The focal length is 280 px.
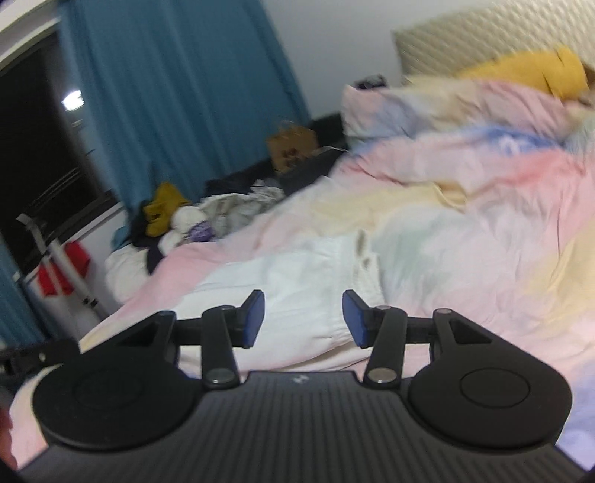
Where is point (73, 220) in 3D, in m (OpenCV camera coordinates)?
(-1.464, -0.065, 1.308)

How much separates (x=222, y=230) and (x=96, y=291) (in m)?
1.04

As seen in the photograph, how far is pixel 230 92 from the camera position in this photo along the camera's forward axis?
1.60 m

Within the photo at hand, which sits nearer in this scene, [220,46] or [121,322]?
[121,322]

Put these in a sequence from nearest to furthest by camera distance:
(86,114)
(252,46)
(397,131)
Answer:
(397,131)
(86,114)
(252,46)

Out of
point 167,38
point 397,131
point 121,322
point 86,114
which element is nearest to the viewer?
point 121,322

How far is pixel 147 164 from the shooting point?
4.566 ft

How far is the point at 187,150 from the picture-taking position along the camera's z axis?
1559 millimetres

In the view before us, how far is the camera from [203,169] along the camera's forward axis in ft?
5.36

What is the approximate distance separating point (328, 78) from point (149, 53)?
3.852 feet

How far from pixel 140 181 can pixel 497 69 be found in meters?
1.73

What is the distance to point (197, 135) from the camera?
5.159 ft

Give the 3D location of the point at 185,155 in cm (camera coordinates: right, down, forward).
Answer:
(-72.9, -46.7, 156.0)

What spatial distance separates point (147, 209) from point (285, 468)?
4.785 feet

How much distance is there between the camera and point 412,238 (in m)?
0.44

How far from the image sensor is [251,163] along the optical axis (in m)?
1.79

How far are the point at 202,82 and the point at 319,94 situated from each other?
788 mm

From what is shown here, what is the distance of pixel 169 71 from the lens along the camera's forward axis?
1.38 meters

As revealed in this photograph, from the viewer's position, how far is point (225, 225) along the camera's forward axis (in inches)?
46.90

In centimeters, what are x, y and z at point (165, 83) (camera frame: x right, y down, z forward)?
(-85.4, -91.3, 137.6)

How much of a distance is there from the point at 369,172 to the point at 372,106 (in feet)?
1.03

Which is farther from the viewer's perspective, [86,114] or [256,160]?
[256,160]

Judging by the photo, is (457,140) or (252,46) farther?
(252,46)
